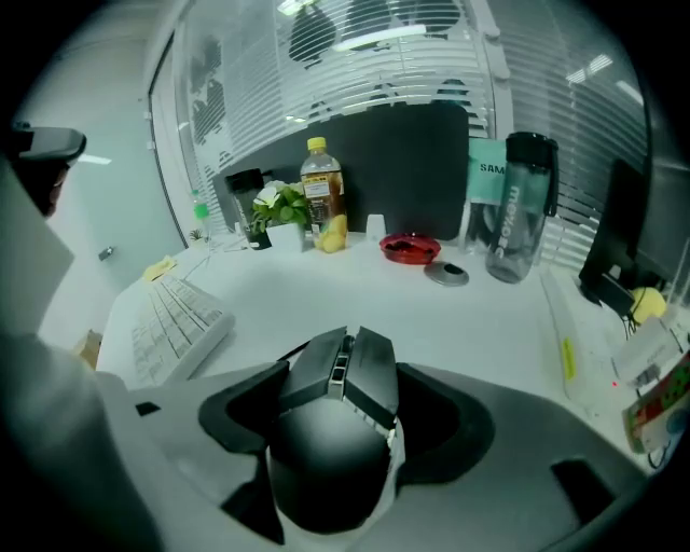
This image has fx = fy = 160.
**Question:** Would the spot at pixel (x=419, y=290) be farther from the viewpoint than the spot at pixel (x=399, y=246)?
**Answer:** No.

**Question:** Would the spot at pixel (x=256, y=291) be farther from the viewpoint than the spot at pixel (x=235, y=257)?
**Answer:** No.

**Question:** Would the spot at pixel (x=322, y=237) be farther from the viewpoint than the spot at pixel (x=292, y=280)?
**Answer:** Yes.

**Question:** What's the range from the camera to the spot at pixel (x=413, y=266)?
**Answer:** 24 centimeters.

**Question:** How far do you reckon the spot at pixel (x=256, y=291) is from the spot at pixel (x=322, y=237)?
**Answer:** 15 centimeters.

